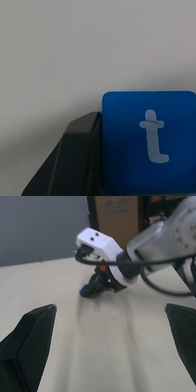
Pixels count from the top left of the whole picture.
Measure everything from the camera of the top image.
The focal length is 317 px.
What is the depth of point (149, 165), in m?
0.088
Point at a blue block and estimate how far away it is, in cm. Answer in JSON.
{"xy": [151, 140], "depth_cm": 9.1}
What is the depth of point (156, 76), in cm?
11.9
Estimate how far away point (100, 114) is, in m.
0.096
